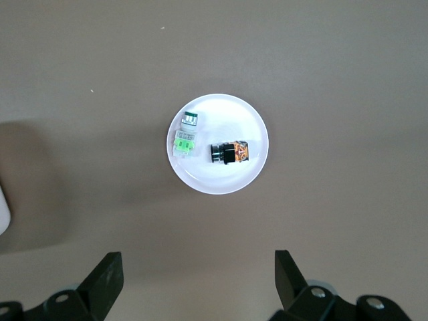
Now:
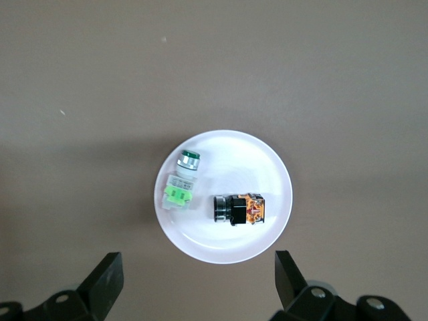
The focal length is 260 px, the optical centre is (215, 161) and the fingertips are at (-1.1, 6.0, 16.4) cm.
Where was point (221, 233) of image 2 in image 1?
[218, 172]
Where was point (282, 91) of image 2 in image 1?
[256, 60]
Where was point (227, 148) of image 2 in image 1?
[218, 108]
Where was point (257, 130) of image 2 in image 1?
[239, 92]
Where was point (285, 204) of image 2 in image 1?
[263, 147]
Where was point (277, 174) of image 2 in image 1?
[256, 125]
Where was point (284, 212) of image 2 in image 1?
[263, 153]
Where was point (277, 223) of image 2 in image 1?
[259, 162]
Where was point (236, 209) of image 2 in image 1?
[227, 152]
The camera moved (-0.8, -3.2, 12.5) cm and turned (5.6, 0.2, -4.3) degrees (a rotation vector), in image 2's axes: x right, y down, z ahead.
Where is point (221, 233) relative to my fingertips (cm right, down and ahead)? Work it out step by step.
In image 1: (218, 172)
Lens distortion: small
Corrected for the turn = (218, 172) rotated by (-5.6, -0.2, 4.3) degrees = (215, 198)
Parallax in y = 198 − 233 = -35 px
Pixels from centre = 198 − 161 = 37 px
Depth = (focal length × move down − pixels from centre × move ahead) ÷ parallax = (260 × (-3.2) − 37 × 12.5) ÷ (-35) = (-832 − 462.5) ÷ (-35) = -1294.5 ÷ (-35) = 37.0 cm
Right of the camera = (x − centre x) × depth ÷ focal length = (221 − 215) × 37.0 ÷ 260 = 0.9 cm
Down from the camera = (y − centre y) × depth ÷ focal length = (233 − 161) × 37.0 ÷ 260 = 10.2 cm
Offset = (right, down, depth) − fingertips = (0.9, 10.2, 37.0) − (-1.1, 6.0, 16.4) = (2.0, 4.2, 20.6) cm
Is that point where the fingertips would close? no
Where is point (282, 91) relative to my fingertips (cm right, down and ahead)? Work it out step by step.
In image 1: (256, 60)
Lens distortion: small
Corrected for the turn = (256, 60) rotated by (-5.6, -0.2, 4.3) degrees = (260, 91)
Parallax in x = 260 − 282 = -22 px
Pixels from centre = 260 − 215 = 45 px
Depth = (focal length × move right − pixels from centre × move ahead) ÷ parallax = (260 × (-0.8) − 45 × 12.5) ÷ (-22) = (-208 − 562.5) ÷ (-22) = -770.5 ÷ (-22) = 35.0 cm
Right of the camera = (x − centre x) × depth ÷ focal length = (282 − 215) × 35.0 ÷ 260 = 9.0 cm
Down from the camera = (y − centre y) × depth ÷ focal length = (91 − 161) × 35.0 ÷ 260 = -9.4 cm
Offset = (right, down, depth) − fingertips = (9.0, -9.4, 35.0) − (-1.1, 6.0, 16.4) = (10.1, -15.4, 18.6) cm
Is that point where the fingertips would close? no
